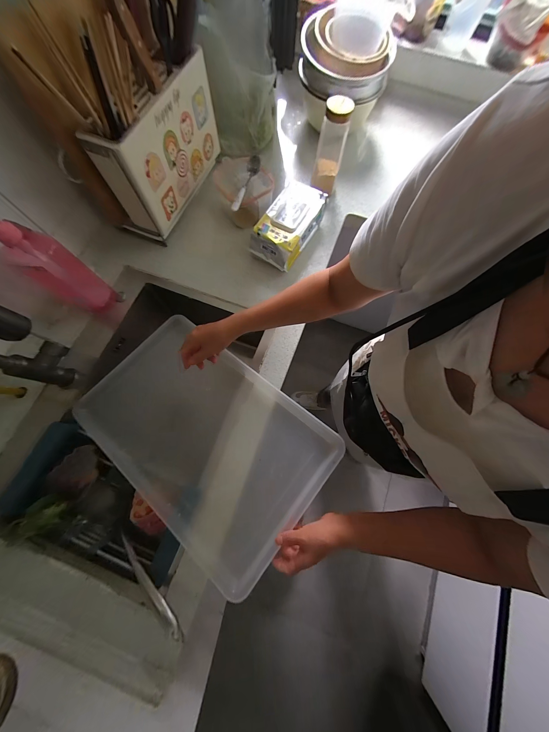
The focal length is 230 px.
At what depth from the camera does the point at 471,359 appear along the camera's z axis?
0.199 m

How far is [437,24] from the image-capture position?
29.42 inches

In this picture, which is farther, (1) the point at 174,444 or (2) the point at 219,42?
(2) the point at 219,42

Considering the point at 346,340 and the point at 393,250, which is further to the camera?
the point at 346,340

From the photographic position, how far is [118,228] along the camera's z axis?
2.057 ft

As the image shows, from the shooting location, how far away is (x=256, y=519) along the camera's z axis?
443mm

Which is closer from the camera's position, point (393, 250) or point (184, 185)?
point (393, 250)

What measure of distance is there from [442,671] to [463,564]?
46.78 inches

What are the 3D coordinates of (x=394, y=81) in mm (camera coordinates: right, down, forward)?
(408, -962, 780)

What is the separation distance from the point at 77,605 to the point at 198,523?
286mm

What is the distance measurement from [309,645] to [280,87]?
2381 mm

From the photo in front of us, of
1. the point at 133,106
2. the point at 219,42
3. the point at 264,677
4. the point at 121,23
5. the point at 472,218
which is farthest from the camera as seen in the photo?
the point at 264,677

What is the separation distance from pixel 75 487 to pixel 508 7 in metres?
1.663

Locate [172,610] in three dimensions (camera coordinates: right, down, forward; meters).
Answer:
(-0.182, 0.439, 0.414)

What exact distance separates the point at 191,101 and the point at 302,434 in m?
0.808

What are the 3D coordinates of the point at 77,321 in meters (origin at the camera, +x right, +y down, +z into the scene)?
(-0.510, -0.115, 0.597)

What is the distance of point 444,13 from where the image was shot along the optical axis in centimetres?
73.7

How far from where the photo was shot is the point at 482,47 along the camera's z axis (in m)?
0.736

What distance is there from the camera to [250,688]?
1.037 meters

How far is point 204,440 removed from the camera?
52.2 cm

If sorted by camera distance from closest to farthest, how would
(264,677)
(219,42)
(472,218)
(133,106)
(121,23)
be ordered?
1. (472,218)
2. (121,23)
3. (133,106)
4. (219,42)
5. (264,677)

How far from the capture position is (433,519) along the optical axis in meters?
0.346

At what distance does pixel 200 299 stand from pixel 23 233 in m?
0.327
